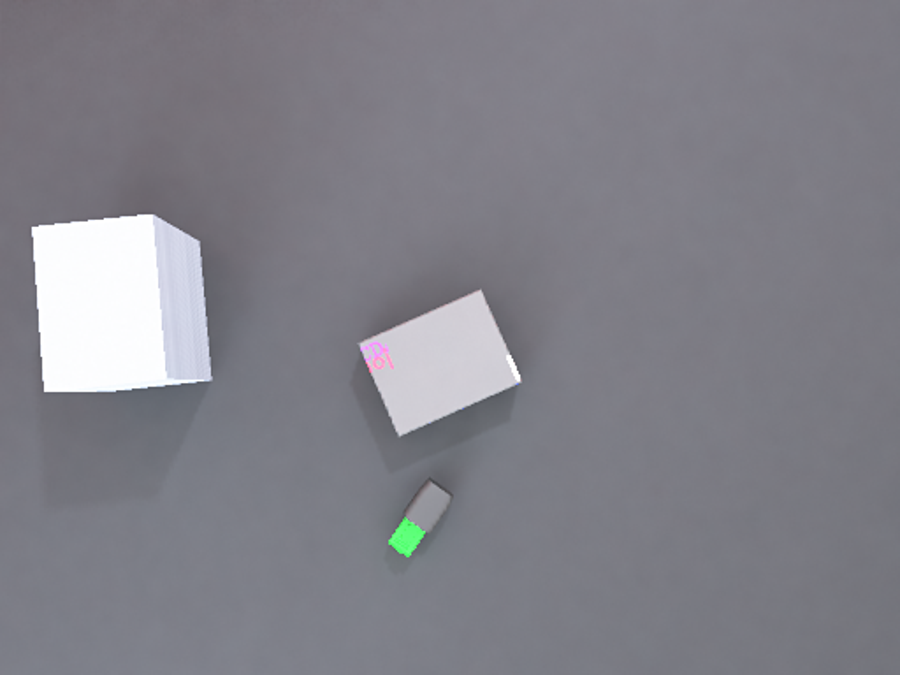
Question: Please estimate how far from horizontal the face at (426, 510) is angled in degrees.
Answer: 0 deg

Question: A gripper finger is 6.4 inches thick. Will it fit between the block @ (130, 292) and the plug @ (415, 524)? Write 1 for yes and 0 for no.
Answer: 0

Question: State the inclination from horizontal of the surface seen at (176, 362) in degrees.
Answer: 90 deg

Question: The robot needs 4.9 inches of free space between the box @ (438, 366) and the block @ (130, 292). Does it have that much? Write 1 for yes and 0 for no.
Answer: 0

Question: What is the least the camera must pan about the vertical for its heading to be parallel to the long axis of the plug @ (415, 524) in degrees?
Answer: 34 deg

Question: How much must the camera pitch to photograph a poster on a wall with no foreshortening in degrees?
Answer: 86 deg

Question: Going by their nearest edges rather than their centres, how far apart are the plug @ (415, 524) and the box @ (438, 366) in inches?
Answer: 1.0 inches

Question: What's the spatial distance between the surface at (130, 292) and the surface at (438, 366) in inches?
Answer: 5.4 inches

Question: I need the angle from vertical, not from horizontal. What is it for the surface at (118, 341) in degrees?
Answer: 90 deg

